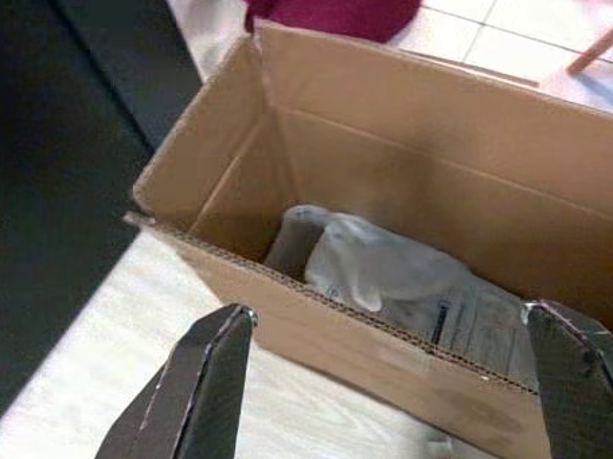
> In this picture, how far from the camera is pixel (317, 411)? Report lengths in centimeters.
66.7 cm
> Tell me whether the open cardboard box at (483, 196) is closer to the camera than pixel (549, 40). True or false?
true
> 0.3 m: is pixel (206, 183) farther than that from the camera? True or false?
true
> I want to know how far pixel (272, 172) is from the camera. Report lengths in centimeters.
58.4 cm
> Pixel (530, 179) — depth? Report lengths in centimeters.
45.1 cm
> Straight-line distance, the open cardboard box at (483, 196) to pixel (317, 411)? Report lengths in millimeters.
343 mm
